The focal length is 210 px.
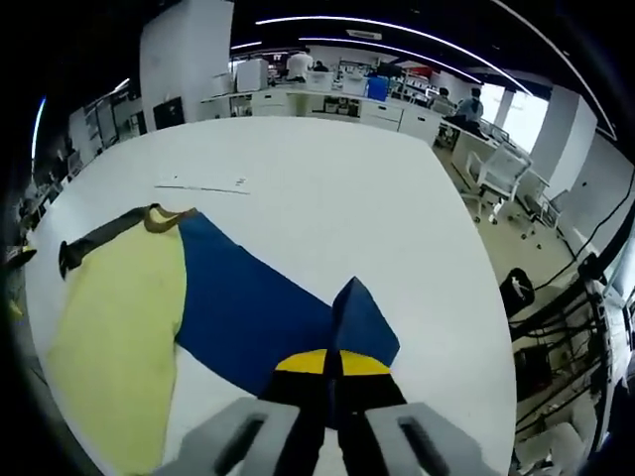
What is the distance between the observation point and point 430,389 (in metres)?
0.164

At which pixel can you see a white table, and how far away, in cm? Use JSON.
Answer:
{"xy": [327, 208], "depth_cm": 33.4}

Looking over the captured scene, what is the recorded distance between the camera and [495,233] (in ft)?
5.578

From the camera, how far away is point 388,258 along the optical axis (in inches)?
10.90

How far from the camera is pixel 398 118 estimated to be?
1.638 m

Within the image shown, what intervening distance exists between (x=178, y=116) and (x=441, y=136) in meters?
4.711

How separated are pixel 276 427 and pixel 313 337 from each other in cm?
15.3

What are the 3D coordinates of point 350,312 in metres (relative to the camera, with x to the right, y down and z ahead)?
(0.015, 0.040, 0.136)

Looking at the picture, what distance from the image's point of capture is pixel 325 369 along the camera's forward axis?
0.092 meters

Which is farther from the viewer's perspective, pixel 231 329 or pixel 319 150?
pixel 319 150

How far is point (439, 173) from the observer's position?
50.3cm

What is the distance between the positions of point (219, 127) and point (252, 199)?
24.05 inches

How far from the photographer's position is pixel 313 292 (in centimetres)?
23.3

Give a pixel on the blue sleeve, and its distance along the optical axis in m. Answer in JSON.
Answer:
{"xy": [260, 315], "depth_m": 0.204}

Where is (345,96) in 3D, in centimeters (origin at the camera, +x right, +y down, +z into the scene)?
(17.1, -150.8, 159.4)

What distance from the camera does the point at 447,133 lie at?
330.2 centimetres

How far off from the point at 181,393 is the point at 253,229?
237 mm

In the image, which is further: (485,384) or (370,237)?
(370,237)

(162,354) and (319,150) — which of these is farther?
(319,150)
